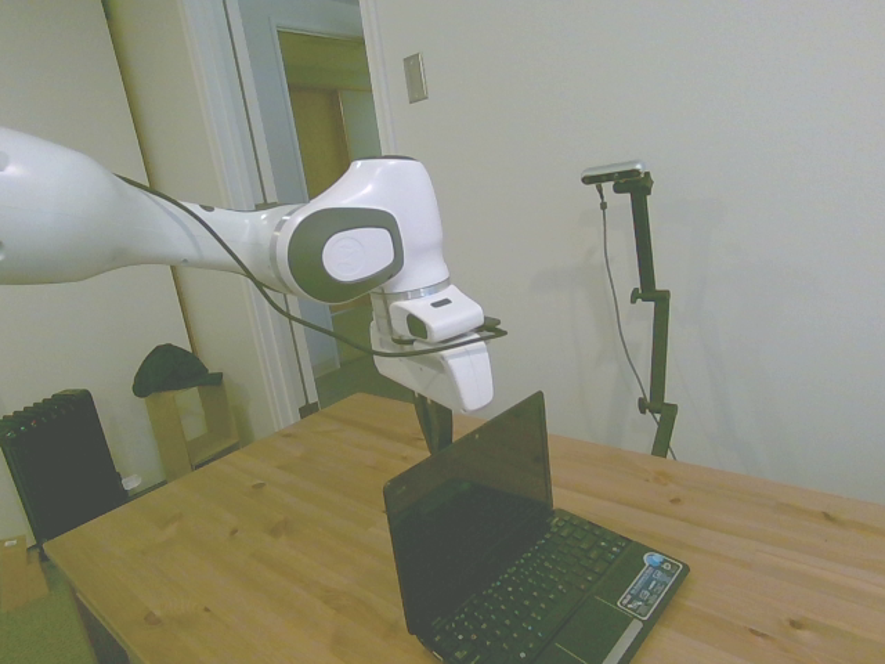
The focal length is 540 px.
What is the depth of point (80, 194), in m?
0.373
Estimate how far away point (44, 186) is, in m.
0.355
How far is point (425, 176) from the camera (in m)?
0.540
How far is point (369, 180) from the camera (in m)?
0.512
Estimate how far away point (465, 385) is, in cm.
52.6
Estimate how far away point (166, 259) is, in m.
0.509
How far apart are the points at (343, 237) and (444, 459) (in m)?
0.300
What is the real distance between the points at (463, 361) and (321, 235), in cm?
17.6
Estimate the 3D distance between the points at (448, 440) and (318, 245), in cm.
28.5
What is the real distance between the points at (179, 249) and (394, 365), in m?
0.259
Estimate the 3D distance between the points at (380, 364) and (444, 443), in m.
0.126
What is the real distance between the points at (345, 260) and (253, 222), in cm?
13.9
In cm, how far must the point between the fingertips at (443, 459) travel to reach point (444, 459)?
1.0
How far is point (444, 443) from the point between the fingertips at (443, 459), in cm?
3.0
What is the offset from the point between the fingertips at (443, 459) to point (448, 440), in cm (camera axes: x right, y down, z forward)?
0.6, -2.6, -1.6
